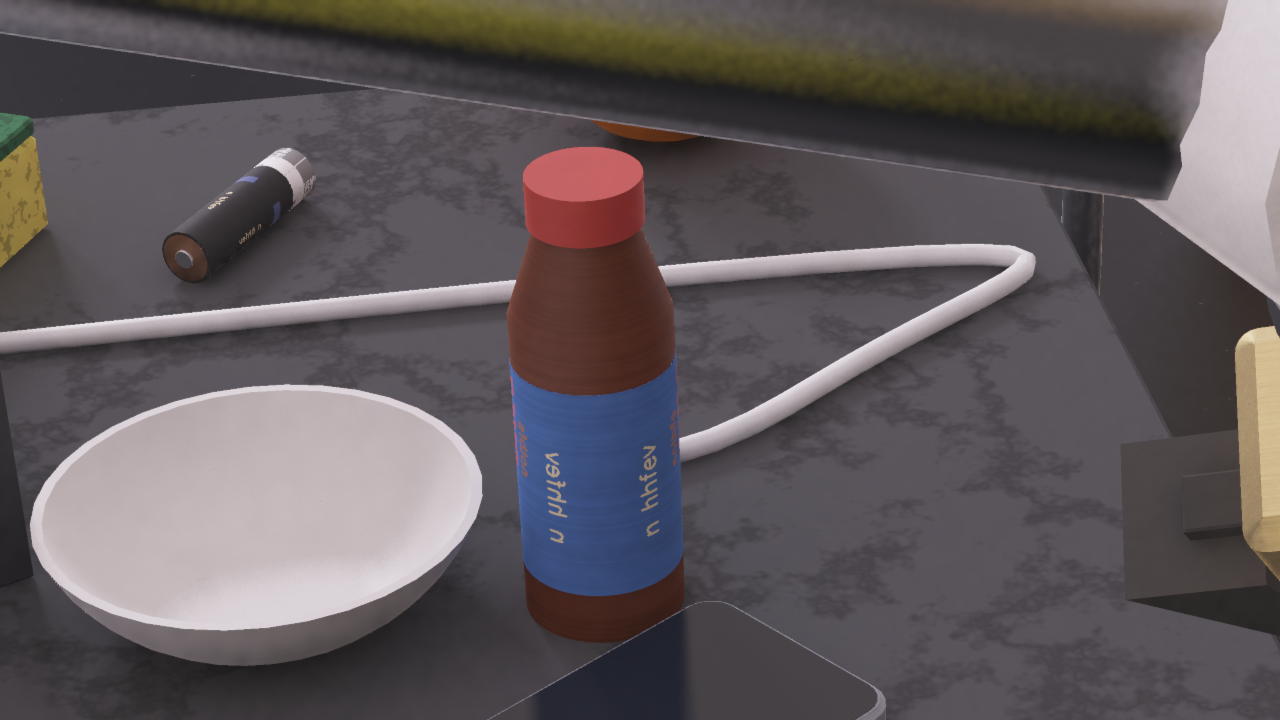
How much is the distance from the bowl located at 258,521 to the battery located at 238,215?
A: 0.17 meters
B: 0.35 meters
A
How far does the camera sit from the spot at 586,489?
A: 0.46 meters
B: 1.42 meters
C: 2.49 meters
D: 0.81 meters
D
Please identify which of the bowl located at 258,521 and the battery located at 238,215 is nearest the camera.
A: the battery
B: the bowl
B
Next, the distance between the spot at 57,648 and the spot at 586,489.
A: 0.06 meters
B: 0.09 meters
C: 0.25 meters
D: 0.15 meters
D
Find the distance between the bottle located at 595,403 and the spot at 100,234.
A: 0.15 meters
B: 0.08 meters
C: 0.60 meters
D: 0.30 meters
D
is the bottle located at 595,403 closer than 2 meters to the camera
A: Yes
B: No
A
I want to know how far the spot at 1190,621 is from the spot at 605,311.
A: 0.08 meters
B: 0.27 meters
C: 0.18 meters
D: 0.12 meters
C
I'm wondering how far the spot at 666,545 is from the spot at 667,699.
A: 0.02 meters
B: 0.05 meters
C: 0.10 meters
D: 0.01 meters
B
